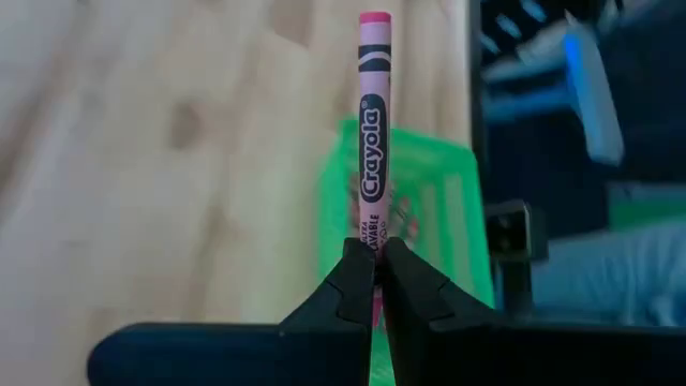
From the viewpoint of this photo, point (193,94) is 224 mm away.
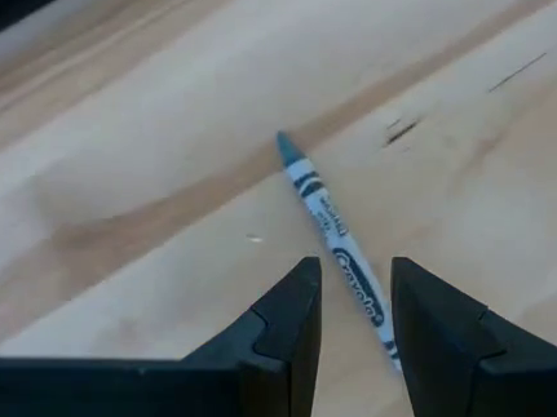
From the viewpoint of this photo, point (54,145) is 154 mm away.
